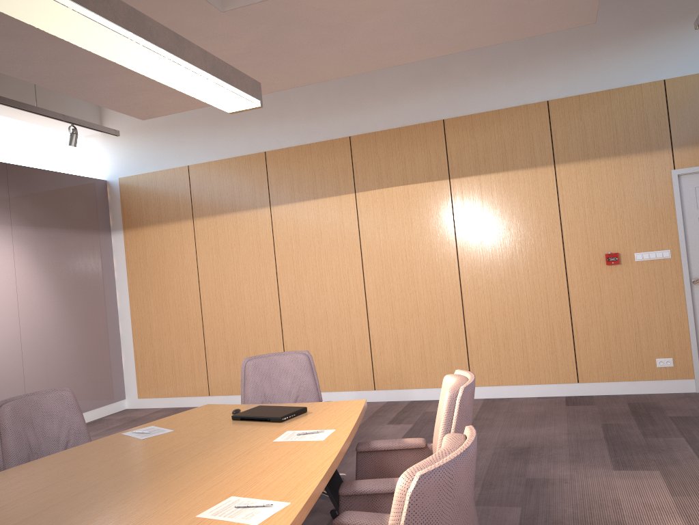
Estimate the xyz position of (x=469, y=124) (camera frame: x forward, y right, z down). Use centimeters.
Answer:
(651, 129, -148)

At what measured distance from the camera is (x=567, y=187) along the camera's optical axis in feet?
20.3

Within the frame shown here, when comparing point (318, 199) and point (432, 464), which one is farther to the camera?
point (318, 199)

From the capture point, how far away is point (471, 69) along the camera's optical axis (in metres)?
6.50

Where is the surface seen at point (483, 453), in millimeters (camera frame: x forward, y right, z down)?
(4578, 1014, 1443)

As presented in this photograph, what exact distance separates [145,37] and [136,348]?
6.21 meters

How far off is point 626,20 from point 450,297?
3277 mm

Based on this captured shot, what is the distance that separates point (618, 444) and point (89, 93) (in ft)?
16.1

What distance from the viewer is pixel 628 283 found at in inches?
236

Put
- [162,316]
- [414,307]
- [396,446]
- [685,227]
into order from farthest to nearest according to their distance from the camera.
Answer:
[162,316] → [414,307] → [685,227] → [396,446]

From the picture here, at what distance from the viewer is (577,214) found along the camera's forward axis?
20.2ft

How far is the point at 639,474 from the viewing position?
151 inches

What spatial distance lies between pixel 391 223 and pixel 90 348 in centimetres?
403

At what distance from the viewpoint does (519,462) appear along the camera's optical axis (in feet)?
14.1

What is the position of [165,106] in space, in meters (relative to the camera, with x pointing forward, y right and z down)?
(5.39, -1.64, -1.38)

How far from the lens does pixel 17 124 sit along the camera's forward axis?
7.20 meters

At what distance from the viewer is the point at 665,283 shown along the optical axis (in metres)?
5.90

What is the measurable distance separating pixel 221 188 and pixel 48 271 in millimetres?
2205

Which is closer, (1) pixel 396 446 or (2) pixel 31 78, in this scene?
(1) pixel 396 446

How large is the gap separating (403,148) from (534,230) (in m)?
1.68

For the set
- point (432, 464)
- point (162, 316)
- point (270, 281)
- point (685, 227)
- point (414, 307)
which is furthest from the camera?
point (162, 316)

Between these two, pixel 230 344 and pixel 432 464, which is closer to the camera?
pixel 432 464

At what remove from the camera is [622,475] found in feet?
12.6
